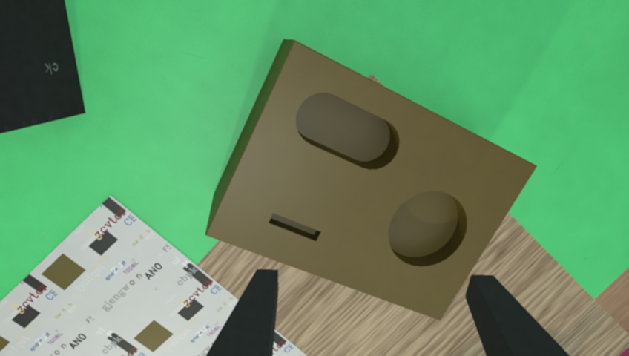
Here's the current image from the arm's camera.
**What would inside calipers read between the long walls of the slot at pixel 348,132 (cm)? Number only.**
2.2

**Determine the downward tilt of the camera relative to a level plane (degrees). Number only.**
70

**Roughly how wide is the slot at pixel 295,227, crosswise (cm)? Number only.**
0.5

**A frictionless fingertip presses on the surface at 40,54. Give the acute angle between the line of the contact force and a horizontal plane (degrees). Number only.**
21

